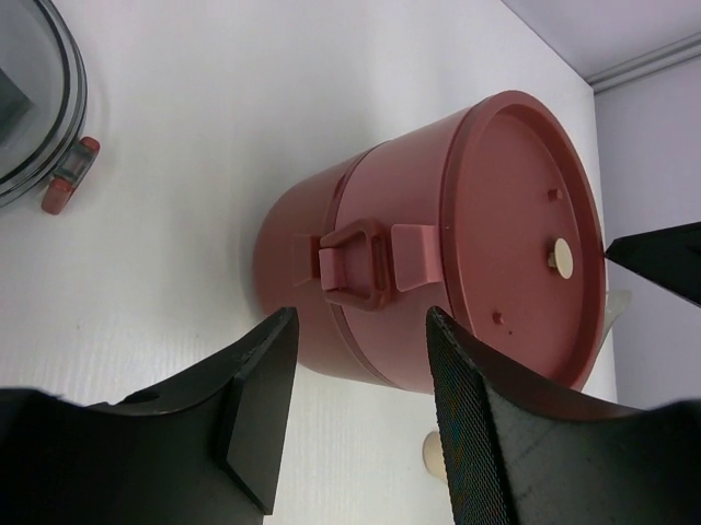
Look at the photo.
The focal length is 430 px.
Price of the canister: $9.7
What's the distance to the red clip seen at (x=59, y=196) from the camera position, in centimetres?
19.3 centimetres

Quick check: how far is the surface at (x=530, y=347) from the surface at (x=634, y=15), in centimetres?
65.8 centimetres

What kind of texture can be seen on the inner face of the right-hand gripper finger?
It has a fine, mesh-like pattern of tiny dots or ridges.

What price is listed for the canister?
$9.7

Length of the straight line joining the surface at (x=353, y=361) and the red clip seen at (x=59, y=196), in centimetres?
15.6 centimetres

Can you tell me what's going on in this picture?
A dusky red cylindrical container with a clasp on its side lies tipped on a white surface between dark gripper fingers, with part of a round clear-topped container at the upper left.

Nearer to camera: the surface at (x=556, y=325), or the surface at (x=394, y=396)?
the surface at (x=556, y=325)

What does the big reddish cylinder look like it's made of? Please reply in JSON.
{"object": "reddish cylinder", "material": "plastic"}

